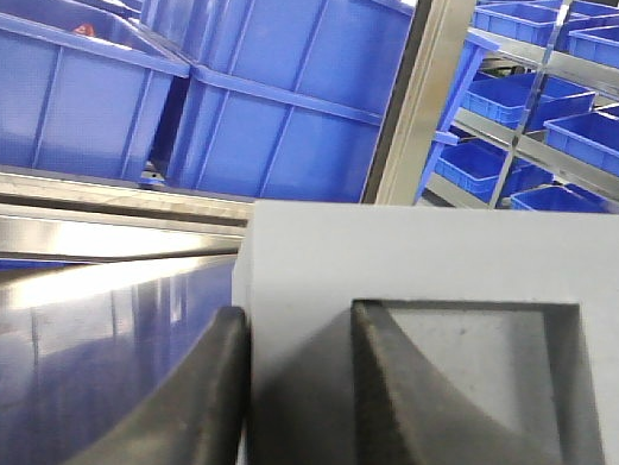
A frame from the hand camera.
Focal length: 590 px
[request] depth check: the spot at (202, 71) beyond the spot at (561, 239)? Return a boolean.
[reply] true
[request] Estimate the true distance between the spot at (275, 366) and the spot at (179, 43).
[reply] 0.769 meters
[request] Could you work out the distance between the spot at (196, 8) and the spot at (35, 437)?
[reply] 0.555 meters
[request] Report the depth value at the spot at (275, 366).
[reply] 0.116 meters
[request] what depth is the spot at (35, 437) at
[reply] 0.429 meters
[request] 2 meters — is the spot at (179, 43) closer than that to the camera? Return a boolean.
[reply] true
